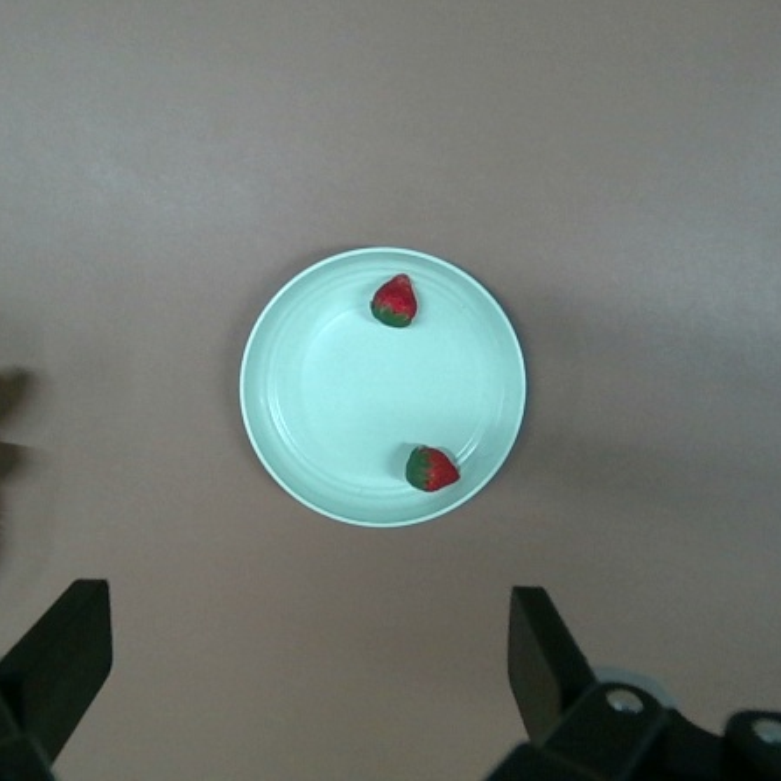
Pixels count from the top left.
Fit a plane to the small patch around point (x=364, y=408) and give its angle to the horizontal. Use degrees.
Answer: 1
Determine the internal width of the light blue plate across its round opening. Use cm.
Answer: 18.9
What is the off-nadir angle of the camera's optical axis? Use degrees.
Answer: 12
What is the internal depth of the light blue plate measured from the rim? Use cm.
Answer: 2.0
